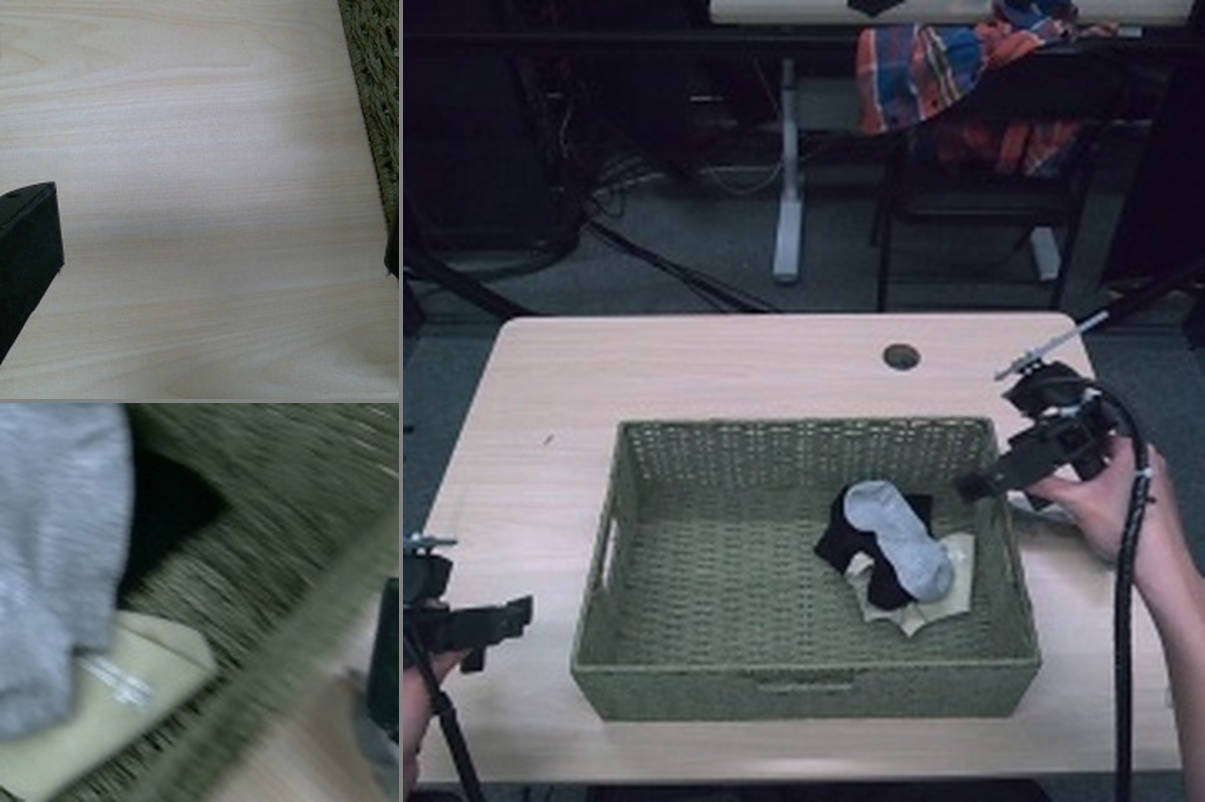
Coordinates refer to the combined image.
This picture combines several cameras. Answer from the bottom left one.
Point (117, 593) lies at roughly 9.7 inches from the camera.
Seen from the camera, the grey sock near (12, 552) lies at a depth of 8.4 inches.
Along the camera's viewing axis, point (59, 459) is 9.2 inches out.
The estimated depth of point (94, 442) from the camera is 9.2 inches.
From where the picture was taken, point (292, 753) is about 10.3 inches away.
Between point (7, 625) and point (193, 704), the one more in the foreground is point (7, 625).
Seen from the camera, point (141, 669) lies at a depth of 9.3 inches.
